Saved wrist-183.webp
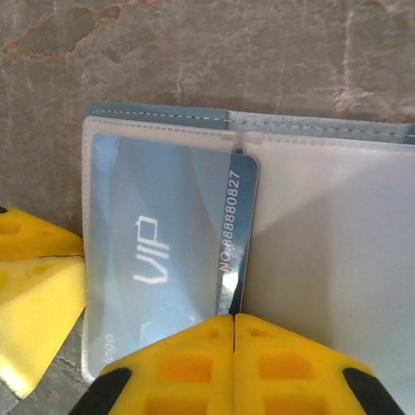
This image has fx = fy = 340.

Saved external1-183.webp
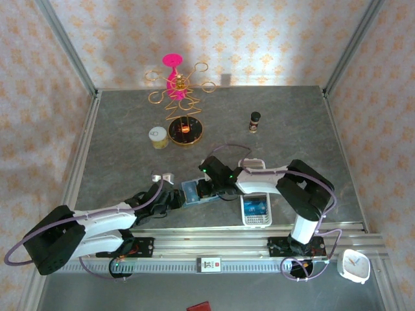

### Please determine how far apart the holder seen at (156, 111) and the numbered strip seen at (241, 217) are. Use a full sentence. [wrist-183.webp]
The estimated distance from the numbered strip seen at (241, 217) to the holder seen at (156, 111) is 41mm.

